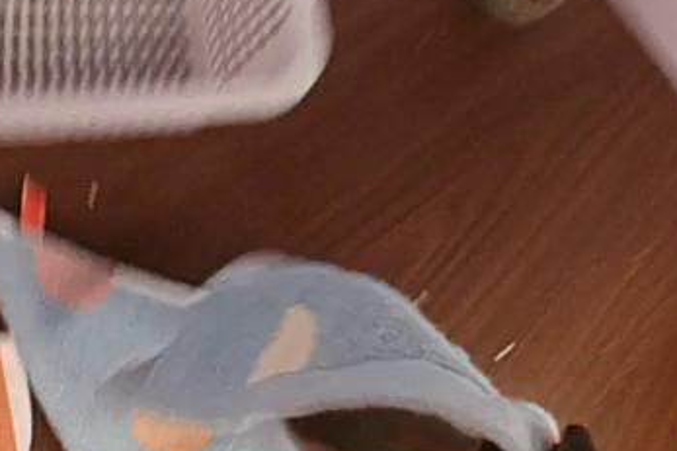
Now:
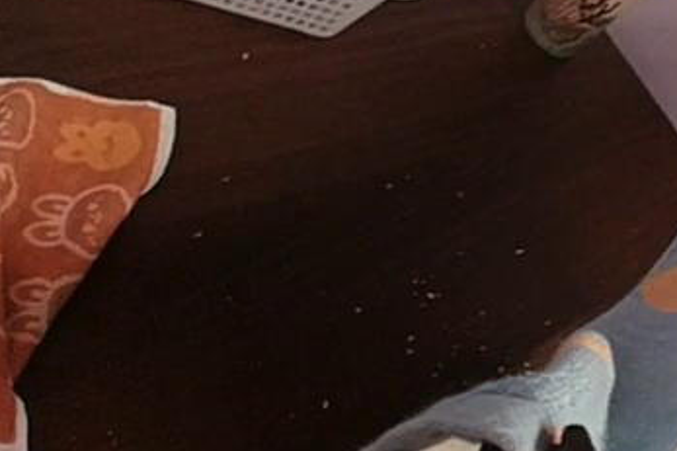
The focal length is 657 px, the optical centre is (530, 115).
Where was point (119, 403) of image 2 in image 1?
out of view
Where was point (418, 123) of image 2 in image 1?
[352, 209]
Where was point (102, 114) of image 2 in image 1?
out of view
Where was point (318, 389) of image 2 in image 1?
out of view
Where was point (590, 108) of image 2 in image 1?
[575, 88]
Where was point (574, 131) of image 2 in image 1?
[558, 134]
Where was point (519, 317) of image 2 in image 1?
hidden
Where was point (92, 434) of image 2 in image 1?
out of view
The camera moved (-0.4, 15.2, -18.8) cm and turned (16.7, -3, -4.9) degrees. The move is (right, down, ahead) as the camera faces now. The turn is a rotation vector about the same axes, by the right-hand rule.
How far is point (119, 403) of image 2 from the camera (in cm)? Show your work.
In image 1: out of view, so can't triangulate
Depth ≈ 28.2 cm
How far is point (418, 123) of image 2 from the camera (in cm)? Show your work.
In image 1: (352, 209)
Lens distortion: small
Corrected for the turn = (352, 209) rotated by (-16.7, 3, 4.9) degrees = (359, 400)
Shift in y = 400 - 123 = 277 px
Pixels from centre = 400 - 115 = 285 px
Depth = (focal length * move down - pixels from centre * move ahead) / shift = (657 * 15.2 - 285 * (-18.8)) / 277 = (9986.4 - (-5358)) / 277 = 15344.4 / 277 = 55.4 cm
